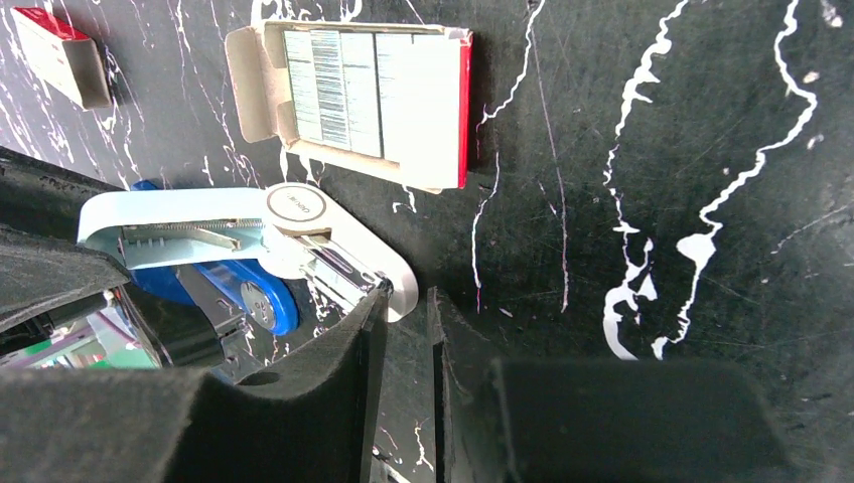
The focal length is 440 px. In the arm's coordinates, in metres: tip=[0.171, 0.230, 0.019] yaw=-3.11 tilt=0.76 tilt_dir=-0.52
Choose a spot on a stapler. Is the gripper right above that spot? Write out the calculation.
Stapler: at (283, 225)
Where the gripper would land: (406, 296)
Offset right in the picture ≈ -0.041 m
Offset up in the picture ≈ 0.020 m
Picture right, in the arm's axes = (cos(yaw), sin(yaw)) = (cos(-3.11), sin(-3.11)) = (-1.000, -0.032)
Picture up, in the arm's axes = (-sin(yaw), cos(yaw)) = (0.032, -1.000)
Move = offset right × picture right + offset up × picture up = -0.041 × (-1.000, -0.032) + 0.020 × (0.032, -1.000) = (0.042, -0.019) m
New position = tip + move = (0.171, 0.230) + (0.042, -0.019) = (0.213, 0.211) m
Length of the move = √(0.042² + (-0.019)²) = 0.046 m
Lined up (within 0.02 m)? 0.046 ≥ 0.02, so no
